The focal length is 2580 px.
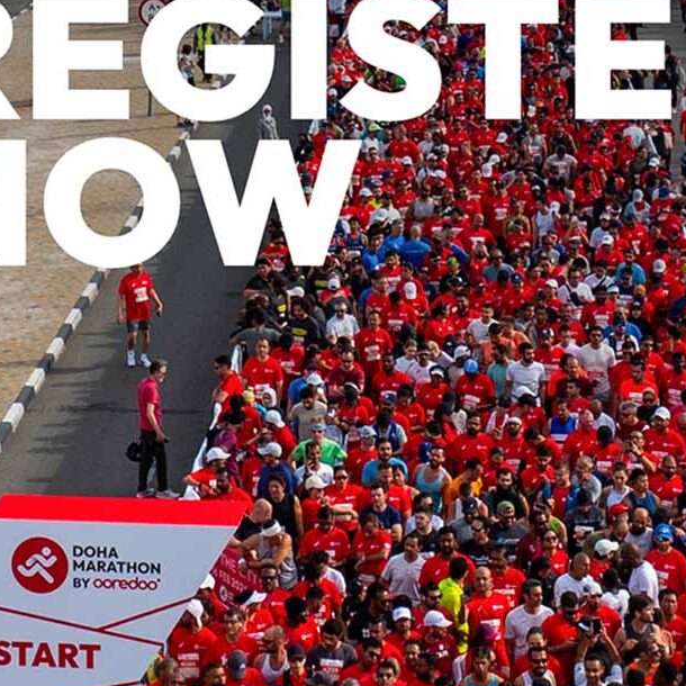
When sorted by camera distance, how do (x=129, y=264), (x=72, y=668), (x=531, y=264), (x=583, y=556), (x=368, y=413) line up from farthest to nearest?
(x=129, y=264), (x=531, y=264), (x=368, y=413), (x=583, y=556), (x=72, y=668)

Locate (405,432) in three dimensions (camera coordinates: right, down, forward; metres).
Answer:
(0.56, 0.80, 23.10)

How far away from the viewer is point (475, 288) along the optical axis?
27.1 m

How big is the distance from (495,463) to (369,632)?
4010 millimetres

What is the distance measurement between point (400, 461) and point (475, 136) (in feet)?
43.0

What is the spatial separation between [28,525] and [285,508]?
29.6ft

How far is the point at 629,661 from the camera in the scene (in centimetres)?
1819

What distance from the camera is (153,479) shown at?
25.6m

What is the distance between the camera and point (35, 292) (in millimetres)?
33050

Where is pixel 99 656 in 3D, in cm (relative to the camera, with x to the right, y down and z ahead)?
(-118, 152, 1254)

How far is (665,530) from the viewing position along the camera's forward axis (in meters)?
19.8

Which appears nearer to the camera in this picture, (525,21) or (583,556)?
(583,556)

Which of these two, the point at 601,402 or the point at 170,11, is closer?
the point at 601,402

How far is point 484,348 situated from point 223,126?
758 inches

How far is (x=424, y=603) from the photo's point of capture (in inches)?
748

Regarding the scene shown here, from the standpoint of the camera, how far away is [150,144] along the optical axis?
4178 centimetres

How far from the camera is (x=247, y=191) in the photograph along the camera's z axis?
119 ft

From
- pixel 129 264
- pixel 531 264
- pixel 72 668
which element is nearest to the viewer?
pixel 72 668

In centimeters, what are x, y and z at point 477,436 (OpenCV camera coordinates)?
(119, 83, 2276)

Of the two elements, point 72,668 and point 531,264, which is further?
point 531,264

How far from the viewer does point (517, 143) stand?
33783 mm

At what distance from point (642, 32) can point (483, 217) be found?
881 inches

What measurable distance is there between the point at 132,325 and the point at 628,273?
5.61m
